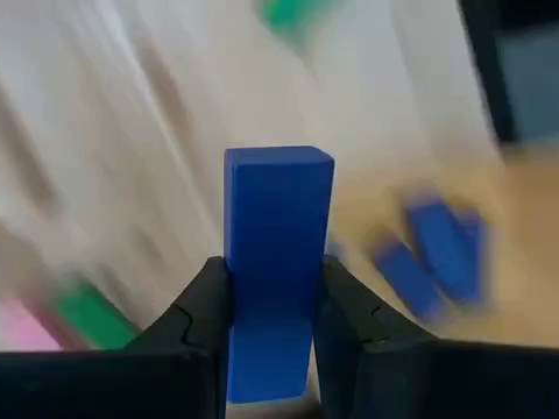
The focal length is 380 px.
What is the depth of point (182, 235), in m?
0.273
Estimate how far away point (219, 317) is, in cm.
7.2
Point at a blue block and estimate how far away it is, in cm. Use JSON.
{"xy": [278, 178], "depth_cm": 8.3}
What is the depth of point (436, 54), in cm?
27.4
